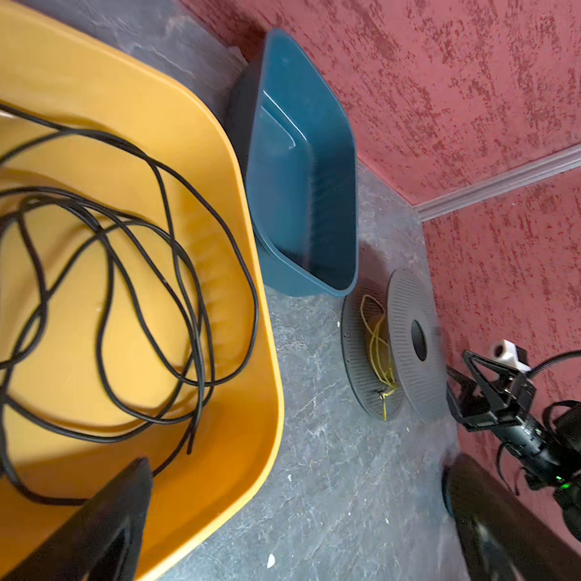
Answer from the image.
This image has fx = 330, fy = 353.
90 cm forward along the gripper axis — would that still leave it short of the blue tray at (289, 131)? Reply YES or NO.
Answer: NO
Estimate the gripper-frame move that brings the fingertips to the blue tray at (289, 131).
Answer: left by 0.8 cm / up by 6.8 cm / forward by 39.8 cm
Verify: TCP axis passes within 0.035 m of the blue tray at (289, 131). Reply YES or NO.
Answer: NO
